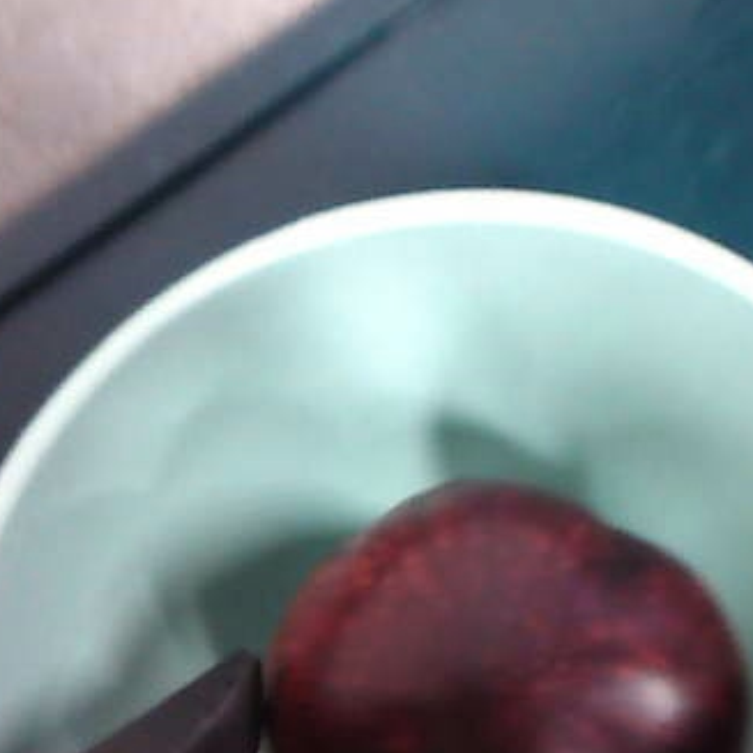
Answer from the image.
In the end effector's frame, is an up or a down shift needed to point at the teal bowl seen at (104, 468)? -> up
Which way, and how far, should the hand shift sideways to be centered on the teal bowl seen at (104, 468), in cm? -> 5.4 left
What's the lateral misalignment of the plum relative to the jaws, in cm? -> 0.4 left
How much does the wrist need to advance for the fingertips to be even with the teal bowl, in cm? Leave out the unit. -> 1.4
